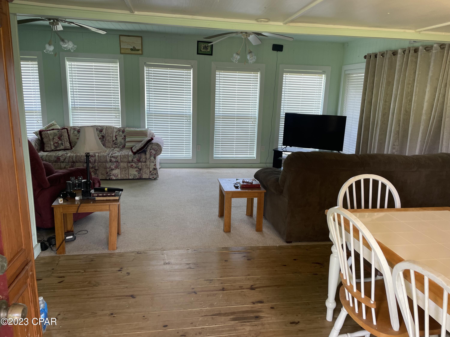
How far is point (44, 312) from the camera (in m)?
2.02
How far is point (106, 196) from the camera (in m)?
3.14
